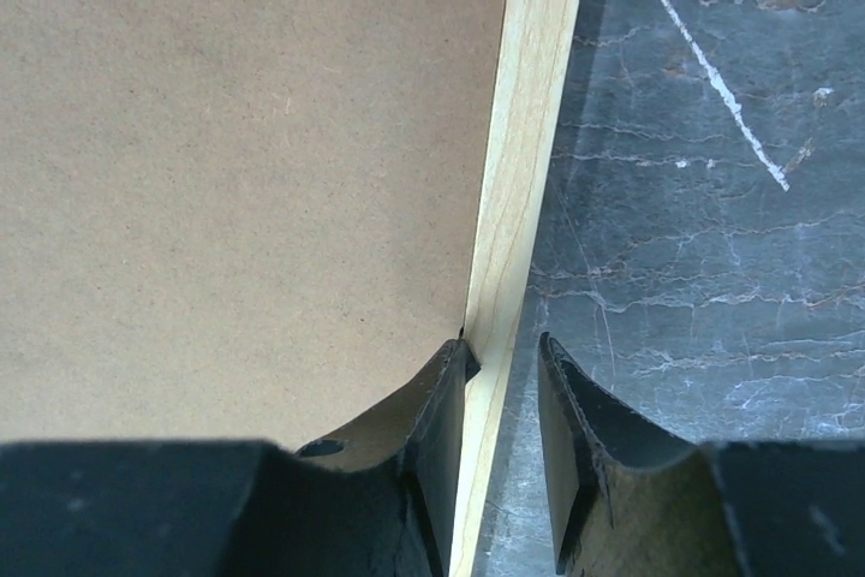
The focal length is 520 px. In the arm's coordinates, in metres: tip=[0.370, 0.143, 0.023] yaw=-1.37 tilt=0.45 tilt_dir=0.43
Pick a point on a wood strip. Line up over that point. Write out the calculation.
Wood strip: at (507, 191)
Going straight down, the gripper lands at: (504, 333)
Offset right in the picture ≈ 0.001 m
Offset up in the picture ≈ 0.045 m
Picture right, in the arm's axes = (cos(yaw), sin(yaw)) = (cos(-1.37), sin(-1.37)) = (0.199, -0.980)
Picture up, in the arm's axes = (-sin(yaw), cos(yaw)) = (0.980, 0.199)
Move = offset right * picture right + offset up * picture up = 0.001 * (0.199, -0.980) + 0.045 * (0.980, 0.199) = (0.044, 0.008) m
Goal = tip + move = (0.370, 0.143) + (0.044, 0.008) = (0.414, 0.151) m
Length of the move = sqrt(0.044^2 + 0.008^2) = 0.045 m
Lined up before the move (within 0.02 m)? 0.045 >= 0.02, so no
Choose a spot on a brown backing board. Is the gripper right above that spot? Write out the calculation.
Brown backing board: at (242, 153)
Going straight down, the gripper lands at: (504, 333)
Offset right in the picture ≈ -0.072 m
Offset up in the picture ≈ 0.052 m
Picture right, in the arm's axes = (cos(yaw), sin(yaw)) = (cos(-1.37), sin(-1.37)) = (0.199, -0.980)
Picture up, in the arm's axes = (-sin(yaw), cos(yaw)) = (0.980, 0.199)
Move = offset right * picture right + offset up * picture up = -0.072 * (0.199, -0.980) + 0.052 * (0.980, 0.199) = (0.037, 0.081) m
Goal = tip + move = (0.370, 0.143) + (0.037, 0.081) = (0.407, 0.224) m
Length of the move = sqrt(0.037^2 + 0.081^2) = 0.089 m
Lined up (within 0.02 m)? 0.089 >= 0.02, so no
